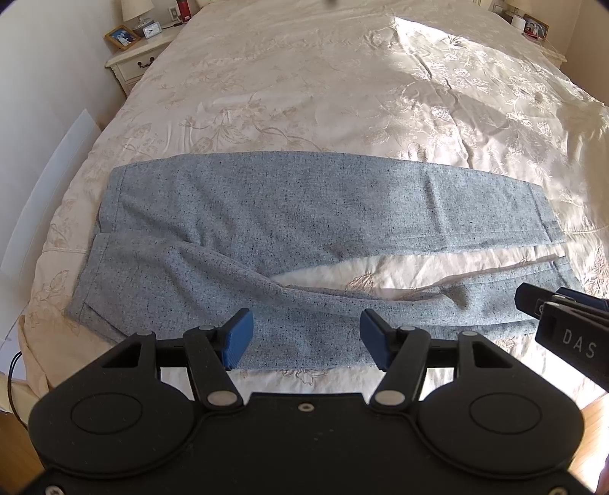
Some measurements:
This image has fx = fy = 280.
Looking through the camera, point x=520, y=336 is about 0.310 meters away.
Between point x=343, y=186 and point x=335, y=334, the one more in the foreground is point x=335, y=334.
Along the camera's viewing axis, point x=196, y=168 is 0.458 meters out.
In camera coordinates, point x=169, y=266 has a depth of 0.357 meters.
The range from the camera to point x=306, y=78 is 0.593 meters.
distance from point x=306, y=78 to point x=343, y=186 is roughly 0.352 meters
